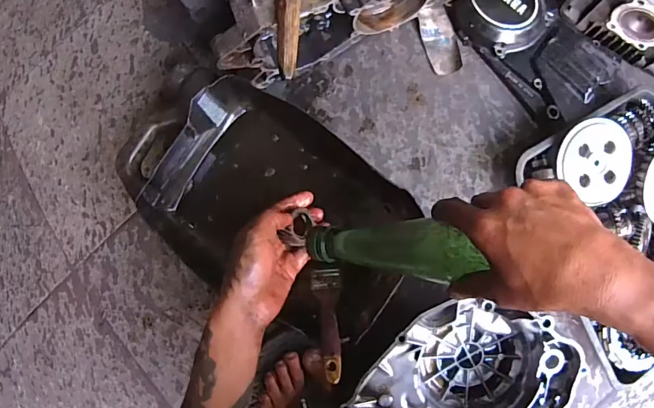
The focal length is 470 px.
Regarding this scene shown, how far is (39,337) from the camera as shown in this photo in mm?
543

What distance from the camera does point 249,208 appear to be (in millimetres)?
543

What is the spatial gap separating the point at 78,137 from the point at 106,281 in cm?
19.5

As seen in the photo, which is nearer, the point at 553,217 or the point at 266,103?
the point at 553,217

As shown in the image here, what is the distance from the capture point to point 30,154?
566mm

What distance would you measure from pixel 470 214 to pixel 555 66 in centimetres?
35.4

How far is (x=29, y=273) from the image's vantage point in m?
0.550

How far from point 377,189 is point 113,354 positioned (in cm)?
40.4

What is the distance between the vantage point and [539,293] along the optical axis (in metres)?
0.253

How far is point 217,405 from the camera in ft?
1.237

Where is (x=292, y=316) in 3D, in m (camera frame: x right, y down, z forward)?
(-0.041, 0.131, 0.532)

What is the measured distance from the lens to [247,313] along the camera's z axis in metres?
0.395

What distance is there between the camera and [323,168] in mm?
543

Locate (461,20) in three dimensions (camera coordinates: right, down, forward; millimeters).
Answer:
(168, -239, 549)

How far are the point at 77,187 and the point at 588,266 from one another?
588 mm

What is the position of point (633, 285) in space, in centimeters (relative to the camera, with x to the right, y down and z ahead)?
(17.4, 4.8, 22.1)

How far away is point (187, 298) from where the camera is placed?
546 millimetres

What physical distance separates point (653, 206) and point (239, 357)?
51.1 cm

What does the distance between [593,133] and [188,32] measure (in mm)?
536
